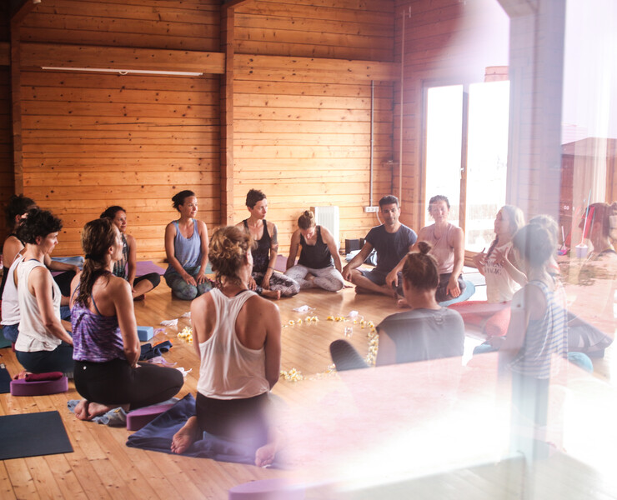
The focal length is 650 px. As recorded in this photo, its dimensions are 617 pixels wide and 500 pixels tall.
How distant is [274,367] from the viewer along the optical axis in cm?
219

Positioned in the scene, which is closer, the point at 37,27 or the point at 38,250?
the point at 38,250

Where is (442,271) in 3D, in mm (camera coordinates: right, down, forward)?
(338, 54, 1643)

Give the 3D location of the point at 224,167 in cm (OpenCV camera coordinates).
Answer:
(-86, -84, 666)

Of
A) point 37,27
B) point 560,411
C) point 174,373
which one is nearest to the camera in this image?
point 560,411

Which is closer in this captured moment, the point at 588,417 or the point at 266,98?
the point at 588,417

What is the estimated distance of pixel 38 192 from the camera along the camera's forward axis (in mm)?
6066

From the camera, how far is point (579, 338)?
1223 mm

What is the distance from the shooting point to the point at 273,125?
695 centimetres

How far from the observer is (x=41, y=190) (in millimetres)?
6074

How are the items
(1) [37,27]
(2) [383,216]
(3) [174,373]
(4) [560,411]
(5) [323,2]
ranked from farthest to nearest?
(5) [323,2], (1) [37,27], (2) [383,216], (3) [174,373], (4) [560,411]

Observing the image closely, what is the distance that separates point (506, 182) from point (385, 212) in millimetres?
3045

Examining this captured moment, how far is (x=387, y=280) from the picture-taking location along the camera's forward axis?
300 centimetres

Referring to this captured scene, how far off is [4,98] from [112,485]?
16.0 ft

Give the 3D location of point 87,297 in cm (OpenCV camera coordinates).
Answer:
(-86, 18, 254)

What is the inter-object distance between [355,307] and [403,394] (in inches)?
105

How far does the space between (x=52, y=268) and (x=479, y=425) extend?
3353 mm

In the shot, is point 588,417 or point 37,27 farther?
point 37,27

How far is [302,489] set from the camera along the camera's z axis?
1.53 metres

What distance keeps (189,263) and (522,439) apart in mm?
3928

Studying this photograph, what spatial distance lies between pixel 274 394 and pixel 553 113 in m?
1.45

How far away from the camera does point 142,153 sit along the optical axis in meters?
6.46

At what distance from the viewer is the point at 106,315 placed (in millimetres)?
2557
